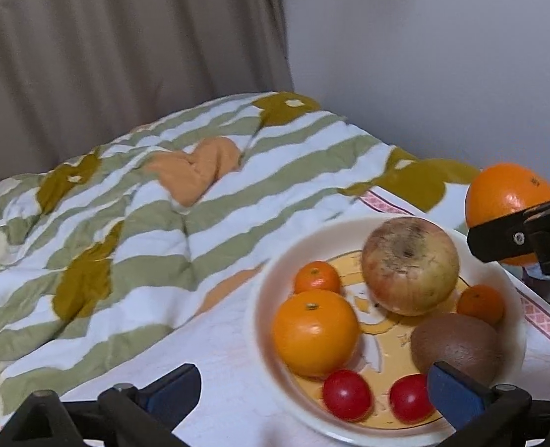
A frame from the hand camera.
(1) Where in the image do you see the kiwi, and how far from the camera (in centimeters)? Answer "n/a" if you can't see it.
Solution: 455,345, 20.0 centimetres
(2) Which is the more faraway one, point 299,401 or the wall at 487,62? Answer "n/a" if you can't see it.
Solution: the wall at 487,62
(3) Where in the image can you see a cream plate? Answer "n/a" if you can't see it.
Solution: 514,320
(4) At which pixel can you see an apple, and how far away, in centimeters? Answer "n/a" if you can't see it.
Solution: 408,265, 23.4 centimetres
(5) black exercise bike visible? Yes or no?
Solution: no
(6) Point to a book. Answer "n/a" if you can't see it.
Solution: n/a
